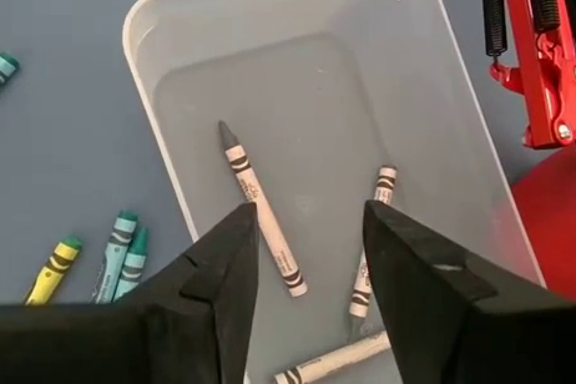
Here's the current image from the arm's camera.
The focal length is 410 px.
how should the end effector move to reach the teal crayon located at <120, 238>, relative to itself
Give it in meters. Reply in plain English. 0.08 m to the left, 0.04 m down and 0.06 m forward, gripper frame.
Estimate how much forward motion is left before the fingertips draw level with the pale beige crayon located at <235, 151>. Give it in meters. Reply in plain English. Approx. 0.09 m.
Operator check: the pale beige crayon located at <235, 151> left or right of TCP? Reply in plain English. My answer: left.
